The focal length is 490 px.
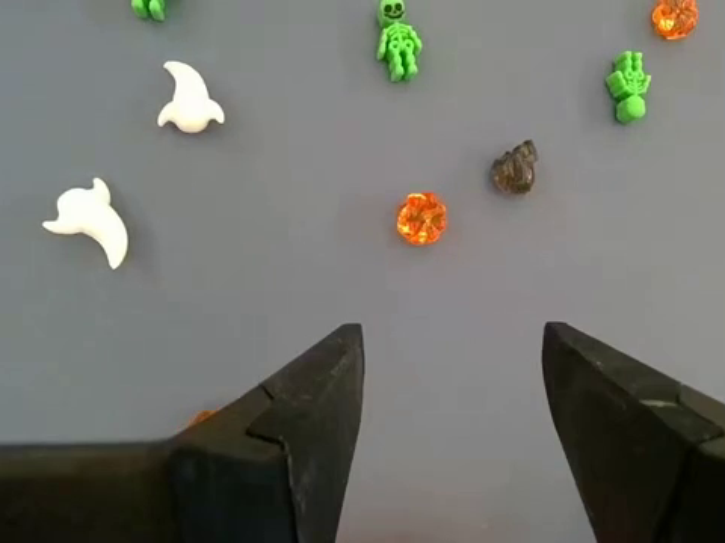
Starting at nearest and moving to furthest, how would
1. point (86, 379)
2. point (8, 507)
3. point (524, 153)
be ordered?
point (8, 507), point (86, 379), point (524, 153)

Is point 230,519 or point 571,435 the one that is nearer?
point 230,519

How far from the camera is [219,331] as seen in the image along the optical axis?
8.12 inches

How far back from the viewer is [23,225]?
19.6cm

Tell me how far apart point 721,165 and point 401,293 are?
196mm

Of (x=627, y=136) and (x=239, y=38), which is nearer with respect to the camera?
(x=239, y=38)

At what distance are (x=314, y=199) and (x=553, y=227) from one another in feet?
0.38

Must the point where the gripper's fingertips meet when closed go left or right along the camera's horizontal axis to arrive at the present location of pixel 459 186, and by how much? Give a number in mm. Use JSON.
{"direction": "right", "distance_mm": 26}

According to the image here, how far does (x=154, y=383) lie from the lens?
201 mm

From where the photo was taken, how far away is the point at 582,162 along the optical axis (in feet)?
0.78

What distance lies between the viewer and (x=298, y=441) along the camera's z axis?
6.3cm

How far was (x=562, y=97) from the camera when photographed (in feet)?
0.78

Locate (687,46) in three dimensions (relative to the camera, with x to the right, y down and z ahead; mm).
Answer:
(178, -124, 252)

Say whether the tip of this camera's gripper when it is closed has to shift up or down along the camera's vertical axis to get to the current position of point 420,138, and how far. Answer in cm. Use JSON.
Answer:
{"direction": "up", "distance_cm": 8.0}

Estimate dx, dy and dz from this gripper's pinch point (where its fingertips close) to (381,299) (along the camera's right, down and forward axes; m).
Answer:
(-0.011, -0.006, 0.110)

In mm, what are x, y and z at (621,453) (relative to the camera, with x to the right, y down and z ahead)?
(40, 28, 72)

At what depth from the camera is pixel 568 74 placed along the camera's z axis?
0.24 meters

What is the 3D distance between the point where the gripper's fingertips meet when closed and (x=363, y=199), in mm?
123

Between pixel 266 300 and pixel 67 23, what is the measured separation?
13.3 centimetres

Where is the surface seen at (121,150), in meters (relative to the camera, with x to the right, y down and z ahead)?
(-0.095, -0.048, 0.202)

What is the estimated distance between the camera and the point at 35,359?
0.20 m

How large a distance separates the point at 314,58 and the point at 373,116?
0.117 feet

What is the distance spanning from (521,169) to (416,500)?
0.513ft

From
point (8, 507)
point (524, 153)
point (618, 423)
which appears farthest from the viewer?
point (524, 153)

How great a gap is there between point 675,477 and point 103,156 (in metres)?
0.21

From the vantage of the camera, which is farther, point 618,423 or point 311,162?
point 311,162

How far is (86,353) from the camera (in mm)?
198
